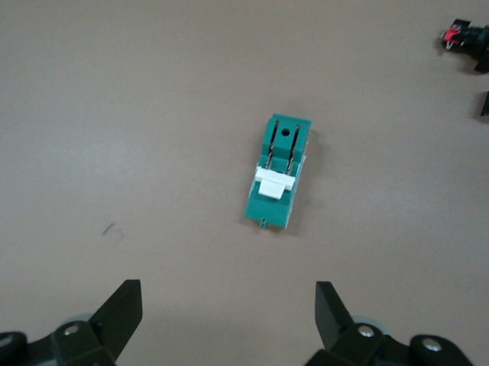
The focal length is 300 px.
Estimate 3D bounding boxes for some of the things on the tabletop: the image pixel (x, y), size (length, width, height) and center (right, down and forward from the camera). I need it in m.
1. teal plastic device: [275, 182], [0.113, 0.045, 0.047], [0.036, -0.010, 0.313] m

